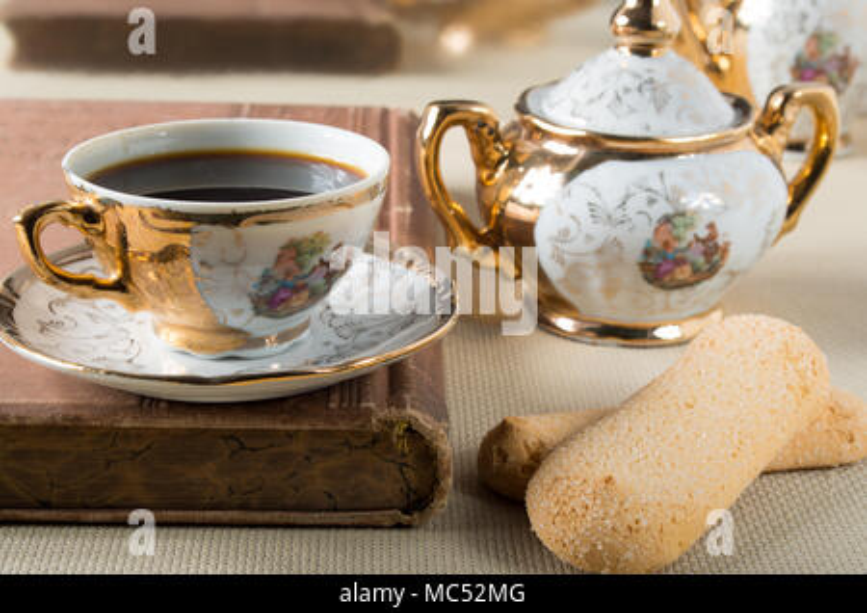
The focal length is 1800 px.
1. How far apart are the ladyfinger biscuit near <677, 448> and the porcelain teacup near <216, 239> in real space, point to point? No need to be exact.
5 inches.
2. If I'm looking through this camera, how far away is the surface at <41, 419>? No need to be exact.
16 inches.
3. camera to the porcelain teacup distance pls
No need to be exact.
16 inches.
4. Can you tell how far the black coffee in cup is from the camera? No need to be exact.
18 inches.
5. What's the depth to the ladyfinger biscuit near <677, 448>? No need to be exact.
16 inches.
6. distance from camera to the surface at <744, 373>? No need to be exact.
17 inches.
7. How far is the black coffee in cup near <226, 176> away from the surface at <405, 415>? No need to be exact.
3 inches.
